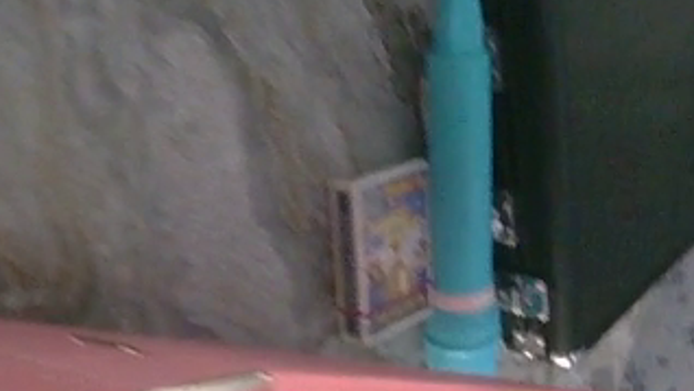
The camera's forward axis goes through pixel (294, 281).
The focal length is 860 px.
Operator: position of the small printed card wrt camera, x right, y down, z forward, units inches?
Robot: (1.7, -1.5, 17.3)
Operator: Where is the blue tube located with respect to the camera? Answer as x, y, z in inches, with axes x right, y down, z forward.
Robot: (3.8, 1.0, 19.0)
